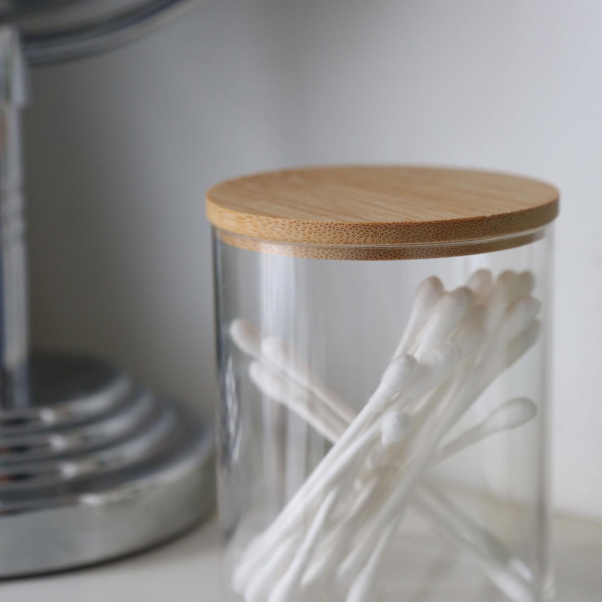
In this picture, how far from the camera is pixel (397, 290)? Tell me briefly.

I'd say 291 mm.

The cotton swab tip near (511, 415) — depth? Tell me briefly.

The cotton swab tip near (511, 415) sits about 301 mm away.

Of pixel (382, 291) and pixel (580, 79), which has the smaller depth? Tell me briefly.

Should be pixel (382, 291).

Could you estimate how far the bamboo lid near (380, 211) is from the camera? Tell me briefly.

It's 287 mm away.

